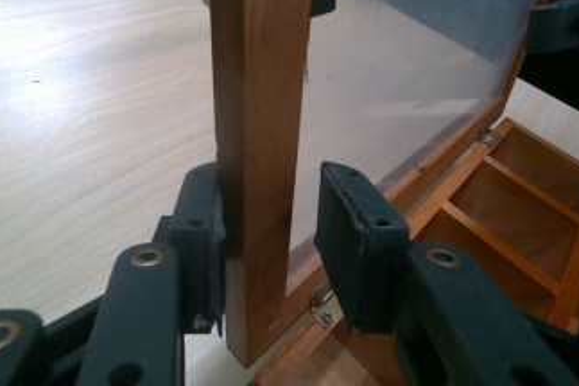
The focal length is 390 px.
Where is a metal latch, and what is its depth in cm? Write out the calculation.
Position in the image: (327, 311)
Edges: (315, 294), (340, 320)
Size in the image = sqrt((340 - 315)**2 + (320 - 294)**2) = 36 px
True size ~ 1.2 cm
Depth = focal length * true size / size in the image = 390 * 1.2 / 36 = 13.0 cm
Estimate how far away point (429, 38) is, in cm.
15.1
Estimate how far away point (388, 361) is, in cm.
16.9
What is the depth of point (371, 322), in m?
0.077
